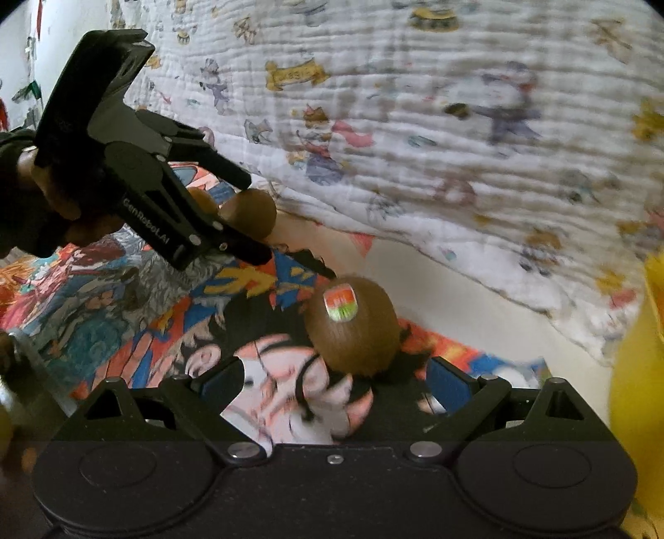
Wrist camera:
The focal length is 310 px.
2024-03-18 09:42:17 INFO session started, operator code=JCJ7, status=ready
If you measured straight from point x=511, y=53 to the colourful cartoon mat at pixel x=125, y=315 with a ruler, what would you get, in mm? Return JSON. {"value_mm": 361}
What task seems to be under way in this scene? Picking up kiwi fruit with grippers
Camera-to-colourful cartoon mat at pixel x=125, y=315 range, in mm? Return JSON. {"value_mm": 223}
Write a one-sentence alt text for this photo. Two black robotic grippers reach towards brown kiwi fruit on a colourful cartoon-print cloth, with a white patterned blanket behind.
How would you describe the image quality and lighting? The image is slightly soft and grainy, with fairly dim, uneven indoor light.
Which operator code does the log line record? JCJ7
